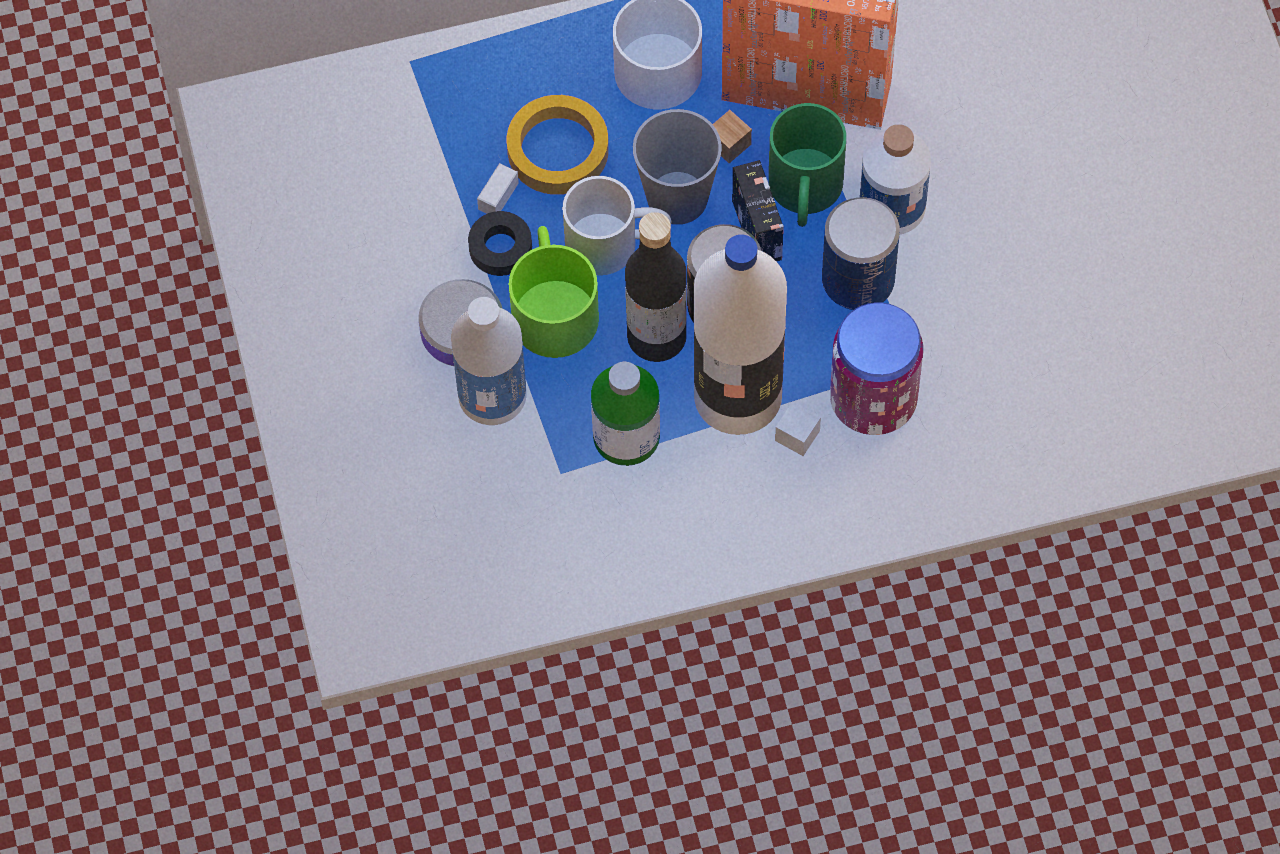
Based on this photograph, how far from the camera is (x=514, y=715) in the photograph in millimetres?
4548

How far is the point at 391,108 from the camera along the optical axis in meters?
4.12

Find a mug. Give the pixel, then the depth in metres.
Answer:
[554,299], 4.018 metres

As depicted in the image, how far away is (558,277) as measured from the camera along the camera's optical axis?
4020 millimetres

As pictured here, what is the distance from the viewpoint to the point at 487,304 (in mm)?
3816

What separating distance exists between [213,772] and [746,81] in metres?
1.05

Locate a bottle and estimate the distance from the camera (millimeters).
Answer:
(625, 414), 3852 millimeters

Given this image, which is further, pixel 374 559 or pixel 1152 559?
pixel 1152 559

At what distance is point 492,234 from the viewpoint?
4.05m

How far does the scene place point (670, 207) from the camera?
4.01m

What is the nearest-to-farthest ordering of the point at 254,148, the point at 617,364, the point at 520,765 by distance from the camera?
the point at 617,364
the point at 254,148
the point at 520,765

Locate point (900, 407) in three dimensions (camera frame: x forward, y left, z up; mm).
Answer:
(3905, -255, 19)

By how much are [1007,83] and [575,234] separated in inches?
19.60

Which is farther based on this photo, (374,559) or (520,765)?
(520,765)

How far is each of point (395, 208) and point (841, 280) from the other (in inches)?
18.49

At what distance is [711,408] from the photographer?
3.92 meters

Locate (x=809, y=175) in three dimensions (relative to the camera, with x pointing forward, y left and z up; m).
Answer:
(3.988, -0.170, 0.252)

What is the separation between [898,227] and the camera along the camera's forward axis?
12.900ft

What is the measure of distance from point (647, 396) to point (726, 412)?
9.7cm
